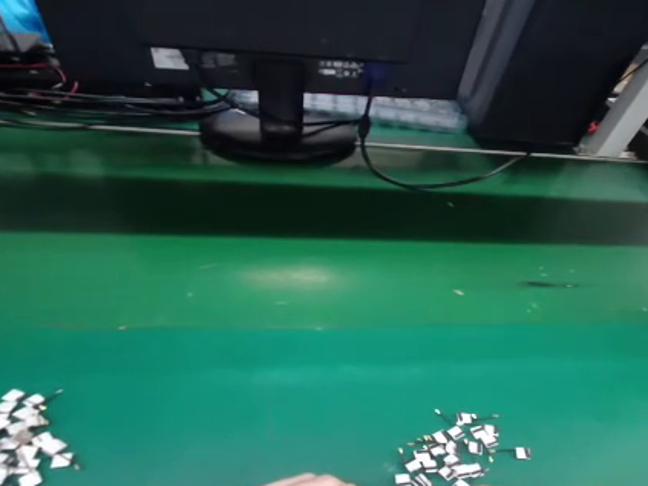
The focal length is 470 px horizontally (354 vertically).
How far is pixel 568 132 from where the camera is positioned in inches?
25.98

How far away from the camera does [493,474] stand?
10.25 inches

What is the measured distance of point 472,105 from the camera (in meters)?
0.694

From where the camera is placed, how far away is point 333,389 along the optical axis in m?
0.316

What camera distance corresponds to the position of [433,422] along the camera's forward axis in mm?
289

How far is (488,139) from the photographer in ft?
2.217

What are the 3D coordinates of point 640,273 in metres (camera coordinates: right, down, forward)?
(0.324, 0.041, 0.444)

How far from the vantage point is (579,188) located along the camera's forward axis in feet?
2.031

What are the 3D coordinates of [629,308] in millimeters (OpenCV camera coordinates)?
(284, 79, 401)

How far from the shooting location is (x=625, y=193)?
2.017 feet

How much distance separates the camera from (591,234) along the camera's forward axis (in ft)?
1.863
